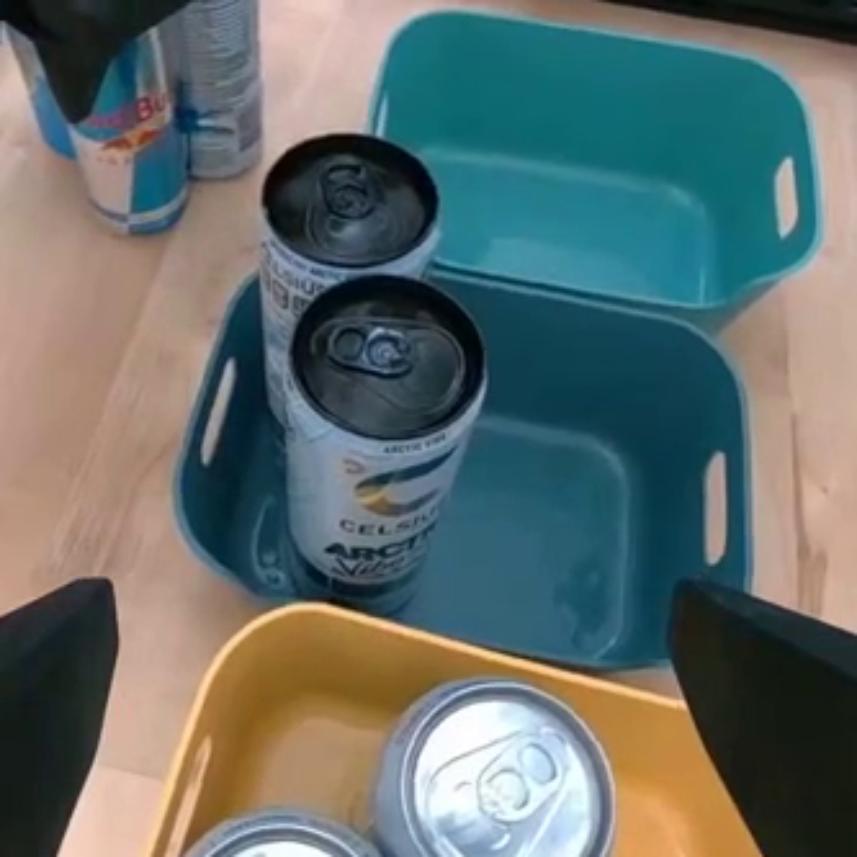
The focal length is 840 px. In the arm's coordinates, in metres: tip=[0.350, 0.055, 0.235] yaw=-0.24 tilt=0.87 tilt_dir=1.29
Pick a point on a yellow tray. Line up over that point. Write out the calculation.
Yellow tray: pixel (322, 670)
Spot straight below the gripper: (339, 833)
Gap right in the image ≈ -0.008 m
Gap up in the image ≈ 0.052 m
Image right, in the arm's axes = (cos(yaw), sin(yaw)) = (cos(-0.24), sin(-0.24)) = (0.971, -0.238)
Image up, in the arm's axes = (-sin(yaw), cos(yaw)) = (0.238, 0.971)
Move = gap right × image right + gap up × image up = -0.008 × (0.971, -0.238) + 0.052 × (0.238, 0.971) = (0.005, 0.052) m
Goal = tip + move = (0.350, 0.055) + (0.005, 0.052) = (0.355, 0.107) m
Distance to move = √(0.005² + 0.052²) = 0.052 m
Lined up before moving (within 0.02 m)? 0.052 ≥ 0.02, so no
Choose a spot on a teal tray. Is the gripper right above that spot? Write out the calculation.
Teal tray: pixel (575, 528)
Spot straight below the gripper: (339, 833)
Gap right in the image ≈ 0.106 m
Gap up in the image ≈ 0.127 m
Image right, in the arm's axes = (cos(yaw), sin(yaw)) = (cos(-0.24), sin(-0.24)) = (0.971, -0.238)
Image up, in the arm's axes = (-sin(yaw), cos(yaw)) = (0.238, 0.971)
Move = gap right × image right + gap up × image up = 0.106 × (0.971, -0.238) + 0.127 × (0.238, 0.971) = (0.133, 0.098) m
Goal = tip + move = (0.350, 0.055) + (0.133, 0.098) = (0.483, 0.153) m
Distance to move = √(0.133² + 0.098²) = 0.165 m
Lined up (within 0.02 m)? 0.165 ≥ 0.02, so no
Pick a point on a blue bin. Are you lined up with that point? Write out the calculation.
Blue bin: pixel (616, 145)
Spot straight below the gripper: (339, 833)
Gap right in the image ≈ 0.156 m
Gap up in the image ≈ 0.349 m
Image right, in the arm's axes = (cos(yaw), sin(yaw)) = (cos(-0.24), sin(-0.24)) = (0.971, -0.238)
Image up, in the arm's axes = (-sin(yaw), cos(yaw)) = (0.238, 0.971)
Move = gap right × image right + gap up × image up = 0.156 × (0.971, -0.238) + 0.349 × (0.238, 0.971) = (0.235, 0.302) m
Goal = tip + move = (0.350, 0.055) + (0.235, 0.302) = (0.585, 0.357) m
Distance to move = √(0.235² + 0.302²) = 0.383 m
Lined up (within 0.02 m)? 0.383 ≥ 0.02, so no
